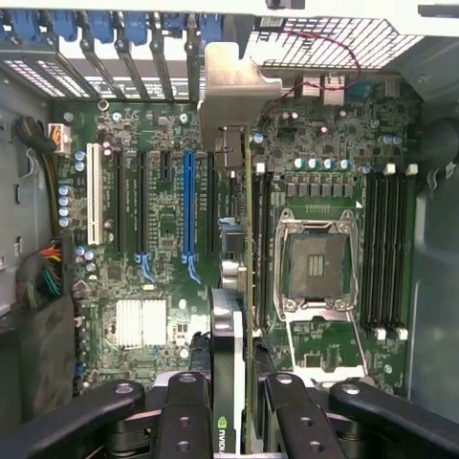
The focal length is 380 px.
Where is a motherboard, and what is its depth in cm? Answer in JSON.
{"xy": [155, 214], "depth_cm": 33.4}
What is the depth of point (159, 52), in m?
0.222
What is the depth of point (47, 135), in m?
0.320
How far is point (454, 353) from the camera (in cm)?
28.9
